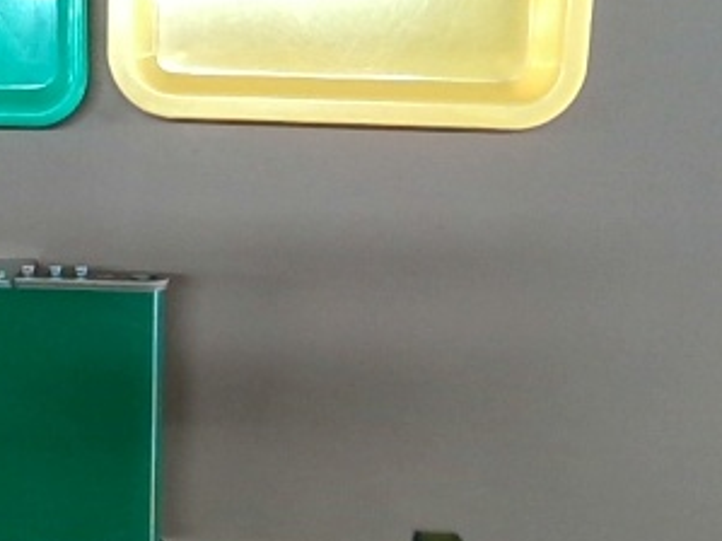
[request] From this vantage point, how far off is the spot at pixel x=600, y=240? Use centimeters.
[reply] 58.0
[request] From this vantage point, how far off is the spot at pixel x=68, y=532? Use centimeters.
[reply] 50.6
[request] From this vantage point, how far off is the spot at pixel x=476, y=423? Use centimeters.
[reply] 59.4
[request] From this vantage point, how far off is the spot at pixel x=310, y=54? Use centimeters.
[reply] 53.9
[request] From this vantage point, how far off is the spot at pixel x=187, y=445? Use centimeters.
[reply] 57.5
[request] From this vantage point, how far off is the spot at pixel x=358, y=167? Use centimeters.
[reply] 55.5
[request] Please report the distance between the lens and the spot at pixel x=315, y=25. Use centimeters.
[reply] 53.6
